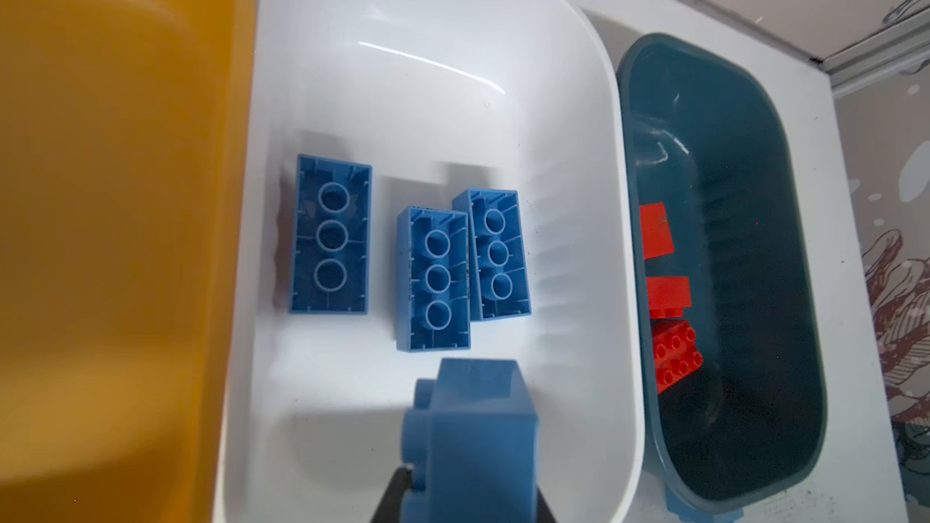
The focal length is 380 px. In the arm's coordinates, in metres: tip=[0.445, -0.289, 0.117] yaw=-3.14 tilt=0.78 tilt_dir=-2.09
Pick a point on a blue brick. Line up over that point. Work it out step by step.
Blue brick: at (332, 209)
Going straight down, the gripper lands at: (364, 420)
Error right in the image: about -0.023 m
Error up in the image: about 0.088 m
Image right, in the arm's axes = (cos(yaw), sin(yaw)) = (cos(-3.14), sin(-3.14)) = (-1.000, -0.002)
Image up, in the arm's axes = (-sin(yaw), cos(yaw)) = (0.002, -1.000)
Move = error right * image right + error up * image up = -0.023 * (-1.000, -0.002) + 0.088 * (0.002, -1.000) = (0.023, -0.088) m
Goal = tip + move = (0.445, -0.289) + (0.023, -0.088) = (0.468, -0.377) m
Distance to move = sqrt(0.023^2 + (-0.088)^2) = 0.091 m
Already lined up (within 0.02 m)? 0.091 >= 0.02, so no
